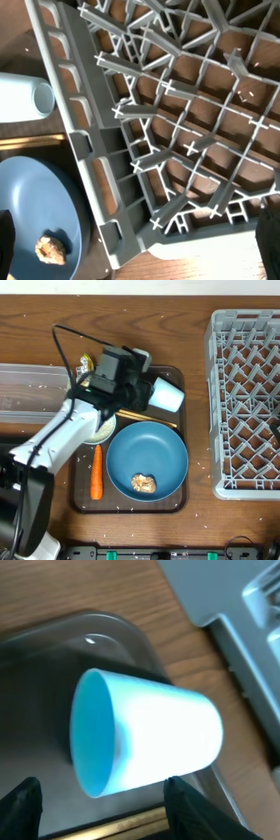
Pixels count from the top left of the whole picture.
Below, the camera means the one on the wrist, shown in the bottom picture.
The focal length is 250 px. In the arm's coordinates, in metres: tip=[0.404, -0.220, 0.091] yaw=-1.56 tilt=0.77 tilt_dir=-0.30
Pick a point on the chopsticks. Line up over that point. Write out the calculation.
Chopsticks: at (124, 823)
Going straight down, the gripper lands at: (65, 779)
Gap right in the picture ≈ 0.044 m
Gap up in the picture ≈ -0.031 m
Picture right, in the arm's axes = (cos(yaw), sin(yaw)) = (cos(-1.56), sin(-1.56)) = (0.011, -1.000)
Picture up, in the arm's axes = (-sin(yaw), cos(yaw)) = (1.000, 0.011)
Move = gap right · picture right + gap up · picture up = 0.044 · (0.011, -1.000) + (-0.031) · (1.000, 0.011) = (-0.031, -0.044) m
Target = tip + move = (0.404, -0.220) + (-0.031, -0.044) = (0.373, -0.264) m
Length of the move = √((-0.031)² + (-0.044)²) = 0.054 m
Lined up before the move (within 0.02 m)? 0.054 ≥ 0.02, so no
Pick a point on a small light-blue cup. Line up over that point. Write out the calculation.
Small light-blue cup: at (145, 743)
Going straight down, the gripper lands at: (65, 779)
Gap right in the picture ≈ 0.029 m
Gap up in the picture ≈ 0.021 m
Picture right, in the arm's axes = (cos(yaw), sin(yaw)) = (cos(-1.56), sin(-1.56)) = (0.011, -1.000)
Picture up, in the arm's axes = (-sin(yaw), cos(yaw)) = (1.000, 0.011)
Move = gap right · picture right + gap up · picture up = 0.029 · (0.011, -1.000) + 0.021 · (1.000, 0.011) = (0.021, -0.029) m
Target = tip + move = (0.404, -0.220) + (0.021, -0.029) = (0.425, -0.249) m
Length of the move = √(0.021² + (-0.029)²) = 0.036 m
Lined up before the move (within 0.02 m)? 0.036 ≥ 0.02, so no
